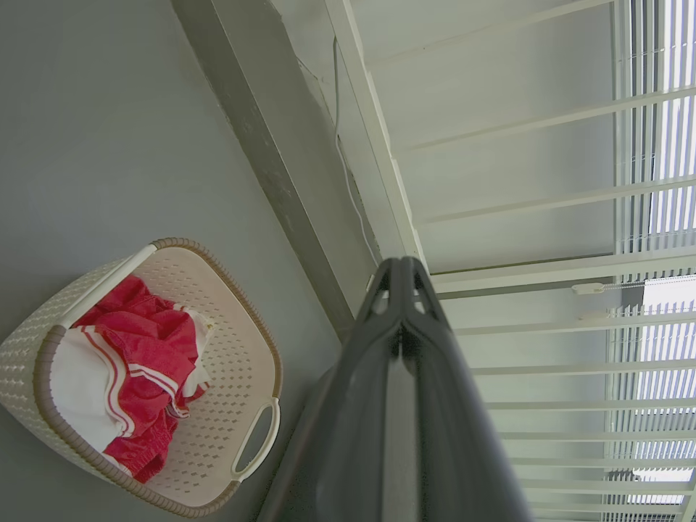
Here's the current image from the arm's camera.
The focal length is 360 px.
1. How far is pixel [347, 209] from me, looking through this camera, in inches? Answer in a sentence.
The estimated depth of pixel [347, 209] from the camera is 36.5 inches.
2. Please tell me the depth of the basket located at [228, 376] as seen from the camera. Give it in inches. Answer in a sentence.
The image puts the basket located at [228, 376] at a depth of 20.2 inches.
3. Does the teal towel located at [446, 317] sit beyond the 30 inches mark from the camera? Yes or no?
I'd need a view that shows the teal towel, and this one doesn't.
